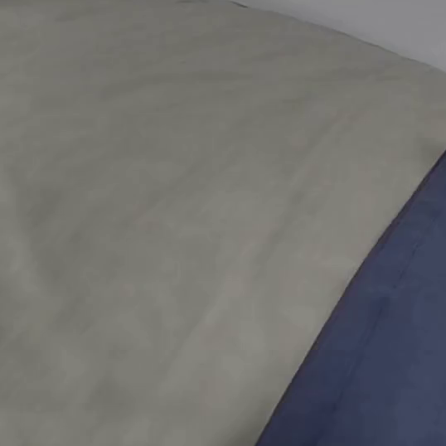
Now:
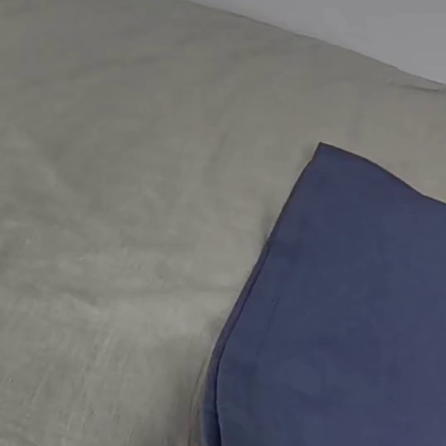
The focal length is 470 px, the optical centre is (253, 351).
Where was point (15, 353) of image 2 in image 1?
out of view
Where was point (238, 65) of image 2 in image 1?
[331, 89]
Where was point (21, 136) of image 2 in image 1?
[4, 181]
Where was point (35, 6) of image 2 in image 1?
[98, 9]
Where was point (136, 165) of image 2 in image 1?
[150, 239]
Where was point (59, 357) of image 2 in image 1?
out of view
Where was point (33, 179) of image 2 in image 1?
out of view
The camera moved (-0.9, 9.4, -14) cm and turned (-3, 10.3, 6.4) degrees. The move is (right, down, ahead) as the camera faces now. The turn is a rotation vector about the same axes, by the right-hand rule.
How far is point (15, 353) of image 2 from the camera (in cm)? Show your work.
Same point in image 1: out of view, so can't triangulate
Depth by eye ≈ 24.4 cm
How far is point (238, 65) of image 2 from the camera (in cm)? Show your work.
Same point in image 1: (331, 89)
Lens distortion: too large to triangulate
Depth by eye ≈ 59.8 cm
